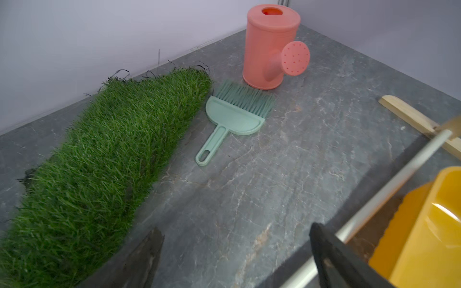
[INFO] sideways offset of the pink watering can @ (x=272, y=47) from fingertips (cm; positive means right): 6.9
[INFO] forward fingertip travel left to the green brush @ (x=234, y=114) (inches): 9.3
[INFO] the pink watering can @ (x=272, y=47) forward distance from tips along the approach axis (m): 0.259
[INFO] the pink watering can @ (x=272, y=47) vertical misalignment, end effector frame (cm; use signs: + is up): 9.8
